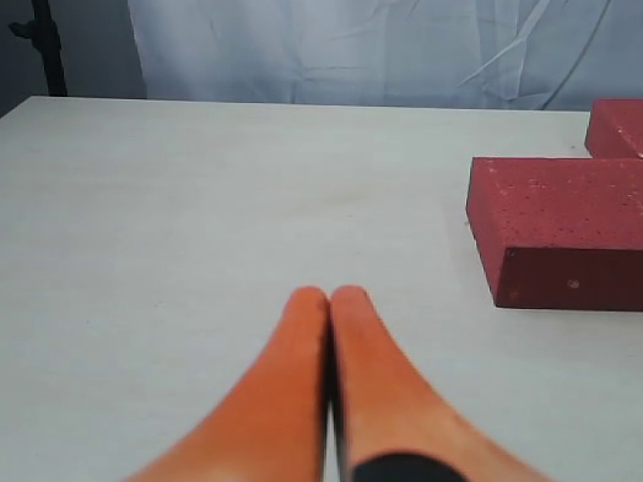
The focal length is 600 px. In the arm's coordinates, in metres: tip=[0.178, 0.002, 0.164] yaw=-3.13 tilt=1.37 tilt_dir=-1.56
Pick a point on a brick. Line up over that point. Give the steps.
Brick: at (600, 228)
Going straight down, the gripper lands: below the picture
Gap right in the picture ≈ 0.182 m
Gap up in the picture ≈ 0.229 m
Picture right, in the arm's axes = (cos(yaw), sin(yaw)) = (cos(-3.13), sin(-3.13)) = (-1.000, -0.012)
Picture up, in the arm's axes = (-sin(yaw), cos(yaw)) = (0.012, -1.000)
Move = gap right × picture right + gap up × picture up = 0.182 × (-1.000, -0.012) + 0.229 × (0.012, -1.000) = (-0.179, -0.231) m
Target = tip + move = (0.178, 0.002) + (-0.179, -0.231) = (-0.001, -0.229) m
Length of the move = √((-0.179)² + (-0.231)²) = 0.292 m
Lined up already (within 0.02 m)? 0.292 ≥ 0.02, so no
